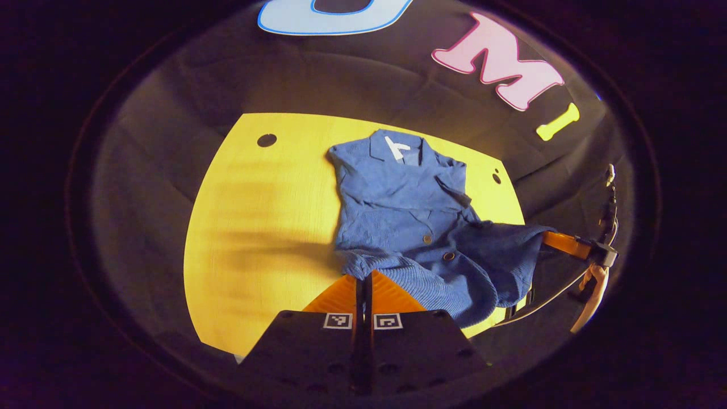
- So which is further, the shirt near <409, 226> or the counter near <255, 226>?
- The shirt.
- Tell me which of the spot at <209, 178> and the spot at <342, 323> sits nearer to the lens.
- The spot at <342, 323>.
- depth from camera for the spot at <430, 143>
- 0.587 m.
- i need the depth for the spot at <496, 196>
- 0.601 m.
- Which of the spot at <441, 103> and the spot at <292, 240> is at the greater distance from the camera?
- The spot at <441, 103>.
- Depth reading at the spot at <273, 295>?
- 0.279 m.
